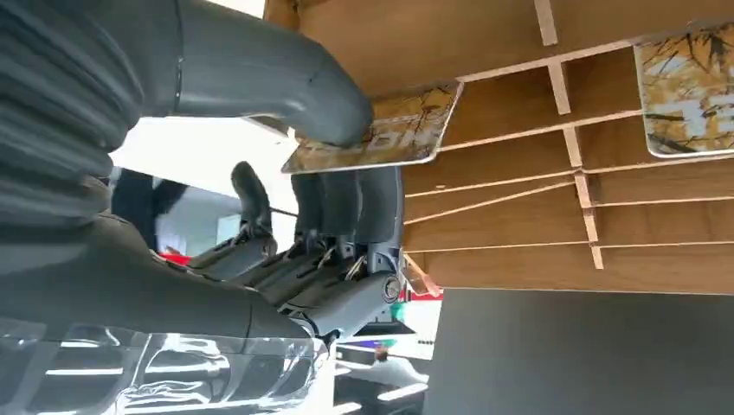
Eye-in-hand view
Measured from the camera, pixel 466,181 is 17 cm away.
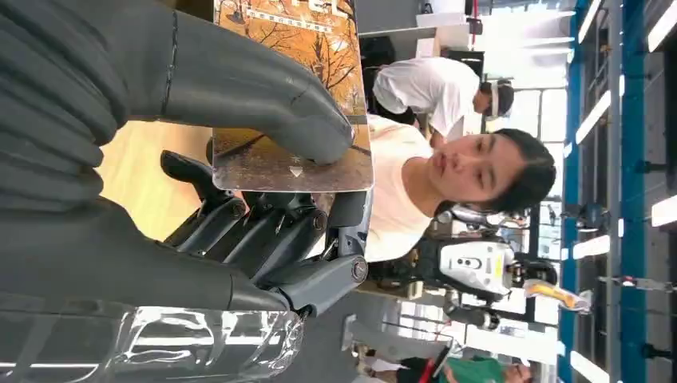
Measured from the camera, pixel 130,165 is 40 cm away.
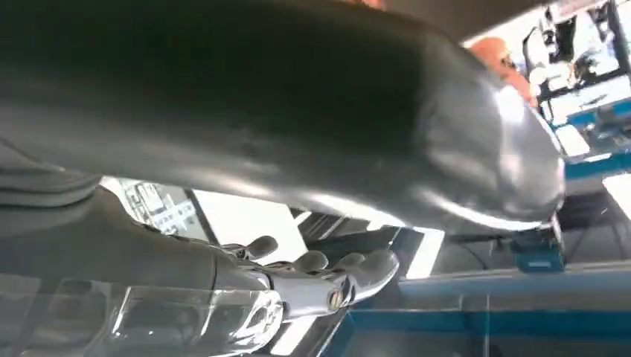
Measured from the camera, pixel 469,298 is 262 cm away.
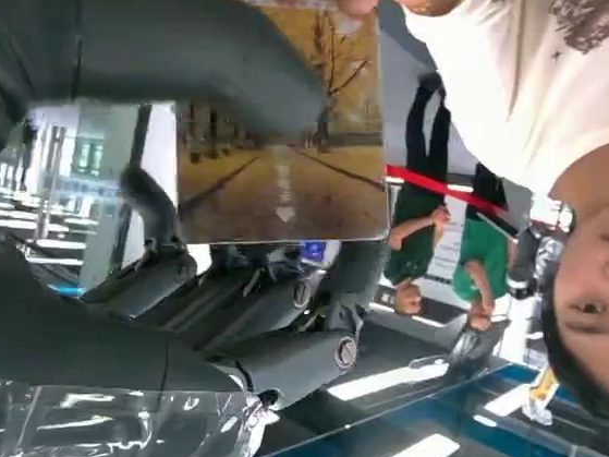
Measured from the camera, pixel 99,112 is 349 cm away.
